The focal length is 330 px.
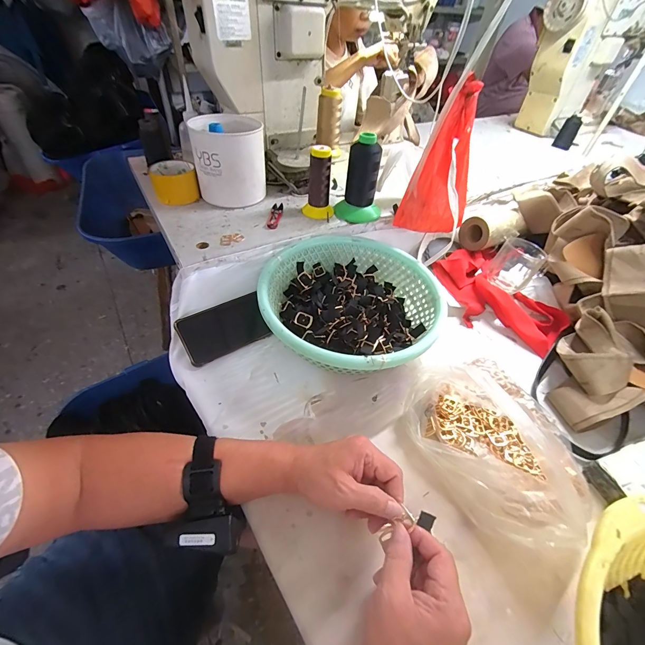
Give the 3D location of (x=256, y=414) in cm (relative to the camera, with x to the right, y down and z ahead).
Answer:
(-8.7, 12.0, 42.9)

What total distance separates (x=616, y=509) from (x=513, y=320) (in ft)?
1.060

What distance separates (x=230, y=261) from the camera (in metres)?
0.519

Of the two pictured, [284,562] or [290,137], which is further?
[290,137]

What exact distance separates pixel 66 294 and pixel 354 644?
201.8 cm

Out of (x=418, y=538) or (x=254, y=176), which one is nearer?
(x=418, y=538)

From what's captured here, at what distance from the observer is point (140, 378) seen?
1.150m

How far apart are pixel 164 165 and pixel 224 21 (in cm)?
27.8

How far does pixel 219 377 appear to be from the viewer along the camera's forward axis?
1.527ft

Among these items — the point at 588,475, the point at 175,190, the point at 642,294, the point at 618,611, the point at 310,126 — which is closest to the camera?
the point at 618,611

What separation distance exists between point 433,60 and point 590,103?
3.161ft

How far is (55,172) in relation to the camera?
2.001 meters

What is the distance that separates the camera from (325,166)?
1.821 feet

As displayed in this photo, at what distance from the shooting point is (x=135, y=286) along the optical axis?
60.46 inches

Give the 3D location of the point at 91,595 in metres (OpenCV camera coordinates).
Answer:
(-0.258, 0.304, 0.364)

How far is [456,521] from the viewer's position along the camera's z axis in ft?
1.162

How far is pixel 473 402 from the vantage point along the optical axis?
43.8cm

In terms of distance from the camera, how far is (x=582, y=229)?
1.783 feet

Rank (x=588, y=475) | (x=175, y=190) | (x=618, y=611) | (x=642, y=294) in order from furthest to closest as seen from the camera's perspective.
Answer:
(x=175, y=190), (x=642, y=294), (x=588, y=475), (x=618, y=611)

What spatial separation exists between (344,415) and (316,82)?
65.2 cm

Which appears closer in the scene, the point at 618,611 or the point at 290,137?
the point at 618,611

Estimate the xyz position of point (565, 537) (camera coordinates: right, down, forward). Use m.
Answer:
(0.232, 0.206, 0.312)

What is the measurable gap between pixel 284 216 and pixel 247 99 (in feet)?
0.827
